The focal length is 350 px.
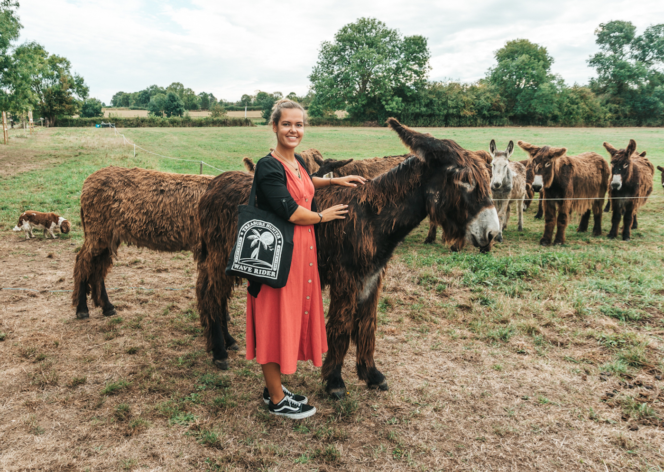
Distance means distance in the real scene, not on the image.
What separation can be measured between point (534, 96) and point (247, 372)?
48.2 meters

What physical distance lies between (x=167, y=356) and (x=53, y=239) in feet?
19.9

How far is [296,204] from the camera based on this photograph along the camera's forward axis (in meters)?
2.39

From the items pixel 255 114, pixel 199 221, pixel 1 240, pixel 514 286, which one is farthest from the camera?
pixel 255 114

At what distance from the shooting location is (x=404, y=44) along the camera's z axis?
53.3 metres

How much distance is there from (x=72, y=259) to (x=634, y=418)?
8.44 metres

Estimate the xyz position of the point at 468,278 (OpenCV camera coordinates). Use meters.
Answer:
(2.27, 0.71, 5.88)

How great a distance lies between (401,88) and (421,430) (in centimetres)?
5269

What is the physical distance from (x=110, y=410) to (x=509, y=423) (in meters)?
3.29

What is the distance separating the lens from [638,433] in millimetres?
2723

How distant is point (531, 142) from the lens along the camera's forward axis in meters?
25.4

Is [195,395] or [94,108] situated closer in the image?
[195,395]

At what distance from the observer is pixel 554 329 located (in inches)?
172

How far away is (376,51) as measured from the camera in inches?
2058

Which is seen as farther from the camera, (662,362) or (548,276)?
(548,276)

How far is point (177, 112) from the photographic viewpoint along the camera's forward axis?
7919cm

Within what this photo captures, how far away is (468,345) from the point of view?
4.07 metres

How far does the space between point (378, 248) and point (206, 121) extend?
55524 millimetres

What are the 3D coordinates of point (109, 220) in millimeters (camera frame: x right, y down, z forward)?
(-2793, -199, 4434)

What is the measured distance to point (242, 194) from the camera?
3.25 metres

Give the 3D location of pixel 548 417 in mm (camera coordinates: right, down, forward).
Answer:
(1796, 1498, 2926)

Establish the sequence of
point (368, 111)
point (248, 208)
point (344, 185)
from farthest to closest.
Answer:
point (368, 111), point (344, 185), point (248, 208)

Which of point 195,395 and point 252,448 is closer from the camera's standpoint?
point 252,448
